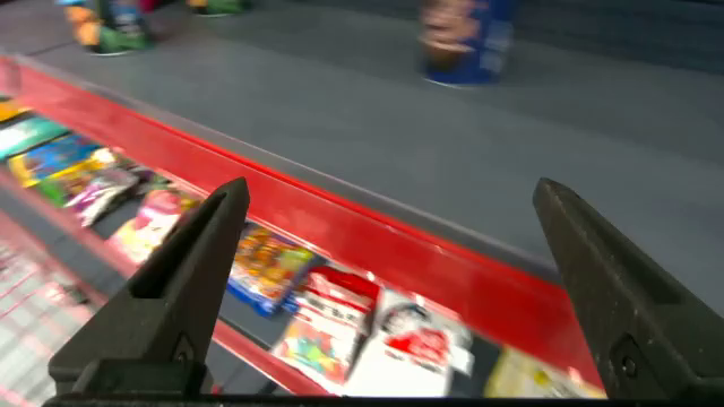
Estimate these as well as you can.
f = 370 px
From this vantage point, how far off is the spot at (226,100)? A rough figure will do.

Somewhere near 315mm.

From this vantage point, how far off is the spot at (140,382)? A rough figure will do.

Somewhere near 62mm.

From this vantage point, how far off is the spot at (503,276)? A rough figure will do.

Somewhere near 177mm.

From this vantage point, how far off is the spot at (388,129)? A rough figure will do.

Somewhere near 277mm.

From this vantage point, how far off is the spot at (125,68)? A rough figure will do.

Somewhere near 364mm.

From this vantage point, how far off is the spot at (518,209)? A rough figure will do.

Somewhere near 205mm.

